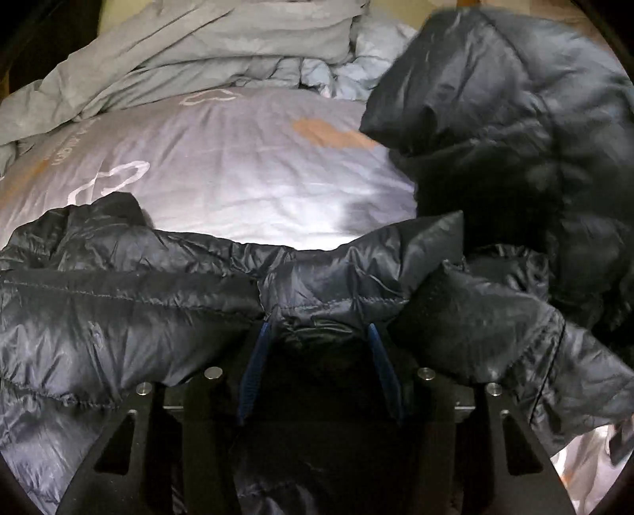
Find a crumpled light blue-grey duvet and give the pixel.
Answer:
(222,47)

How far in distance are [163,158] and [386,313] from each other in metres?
0.305

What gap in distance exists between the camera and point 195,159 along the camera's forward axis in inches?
9.69

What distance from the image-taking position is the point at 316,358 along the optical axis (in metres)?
0.115

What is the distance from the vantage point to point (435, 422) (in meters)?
0.047

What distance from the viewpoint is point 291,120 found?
352mm

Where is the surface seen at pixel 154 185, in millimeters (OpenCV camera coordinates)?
(-172, -85, 209)

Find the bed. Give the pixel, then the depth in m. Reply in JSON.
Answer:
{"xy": [246, 174], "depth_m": 0.234}

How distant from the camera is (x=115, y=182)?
20.4cm

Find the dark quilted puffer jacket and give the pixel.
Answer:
(131, 309)

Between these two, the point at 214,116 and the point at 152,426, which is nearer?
the point at 152,426

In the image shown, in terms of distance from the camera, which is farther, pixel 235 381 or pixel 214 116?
pixel 214 116

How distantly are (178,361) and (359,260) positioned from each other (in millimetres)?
98

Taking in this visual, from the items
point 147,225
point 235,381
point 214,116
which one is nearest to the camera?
point 235,381

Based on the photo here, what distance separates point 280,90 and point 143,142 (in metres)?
0.353

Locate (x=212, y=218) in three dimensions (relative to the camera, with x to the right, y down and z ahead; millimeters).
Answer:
(-84, -38, 186)

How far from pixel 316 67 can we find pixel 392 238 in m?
0.600

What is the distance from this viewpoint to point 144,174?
8.62 inches

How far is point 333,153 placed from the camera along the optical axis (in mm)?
296

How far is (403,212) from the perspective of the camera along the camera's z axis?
9.39 inches
